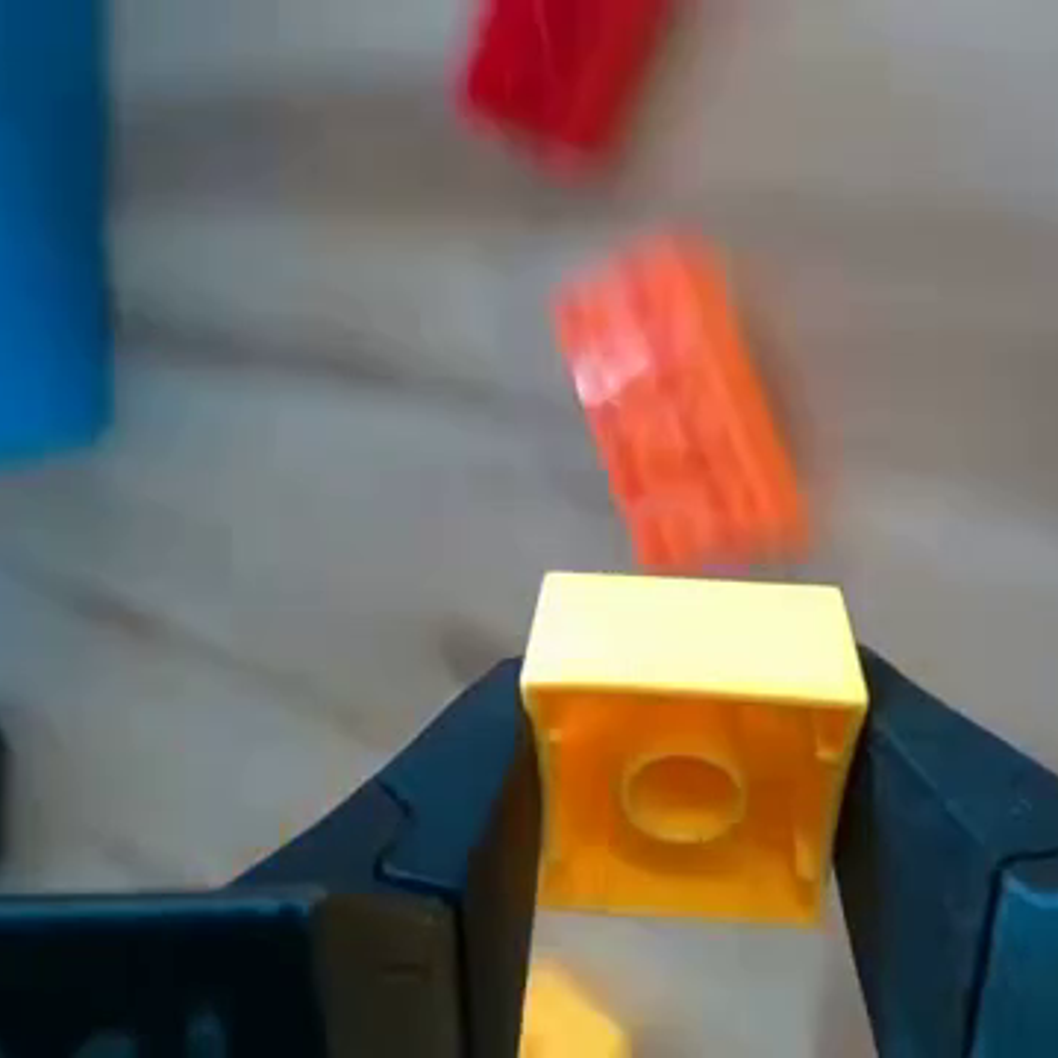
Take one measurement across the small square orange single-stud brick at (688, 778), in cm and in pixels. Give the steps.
True size: about 3.3 cm
Edge pixels: (681, 914), (699, 580)
Apparent size = sqrt((699 - 681)^2 + (914 - 580)^2) = 334 px
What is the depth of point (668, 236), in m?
0.210
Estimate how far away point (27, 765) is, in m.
0.408
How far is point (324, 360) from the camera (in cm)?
27.4
